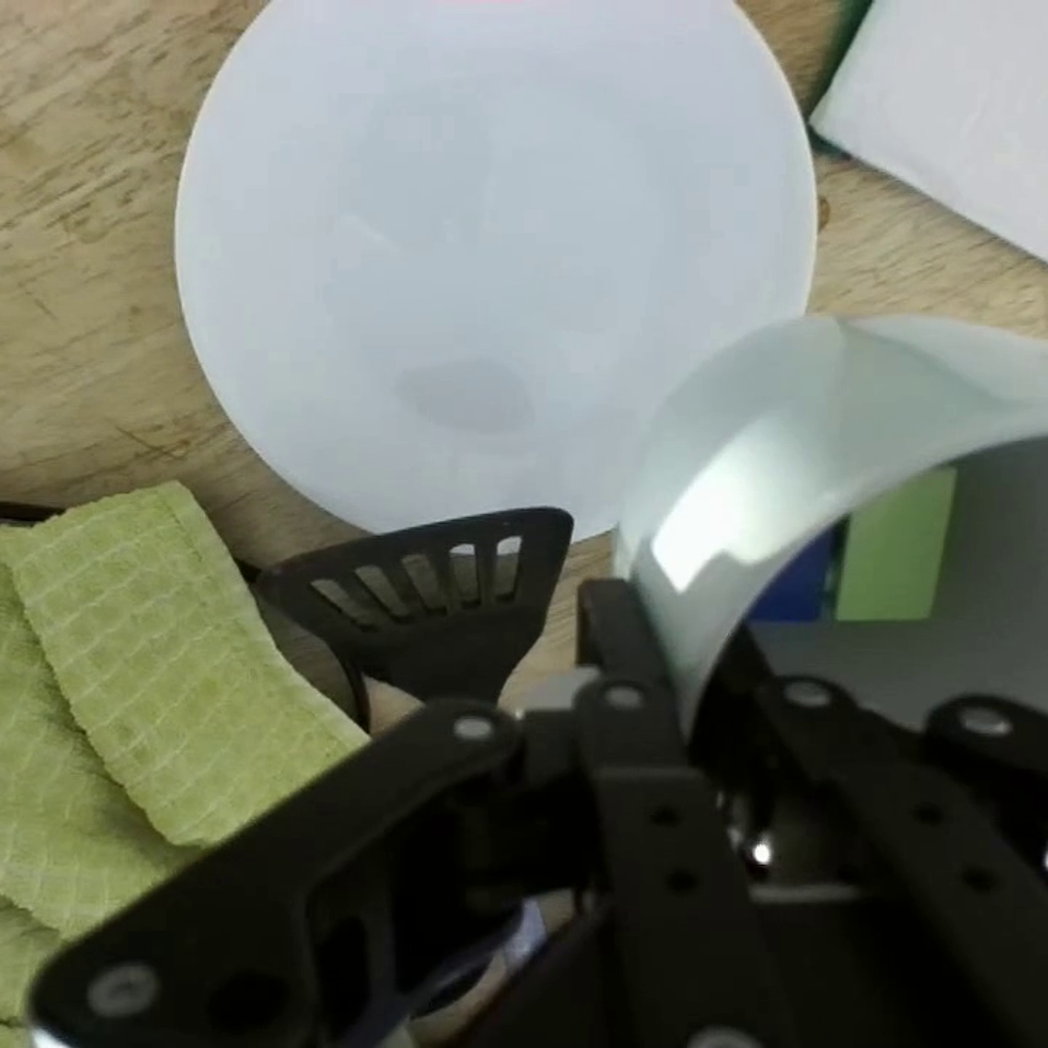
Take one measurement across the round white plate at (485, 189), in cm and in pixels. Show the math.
Real size: about 17.1 cm
Edges: (175, 270), (812, 270)
Size in pixels = 812 - 175 = 637 px
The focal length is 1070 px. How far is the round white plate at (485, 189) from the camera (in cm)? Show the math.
Distance = focal length * real size / size in pixels = 1070 * 17.1 / 637 = 28.7 cm
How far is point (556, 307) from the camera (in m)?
0.30
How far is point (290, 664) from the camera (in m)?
0.35
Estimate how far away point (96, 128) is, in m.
0.28
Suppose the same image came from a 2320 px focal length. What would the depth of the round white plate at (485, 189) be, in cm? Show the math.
Distance = focal length * real size / size in pixels = 2320 * 17.1 / 637 = 62.3 cm
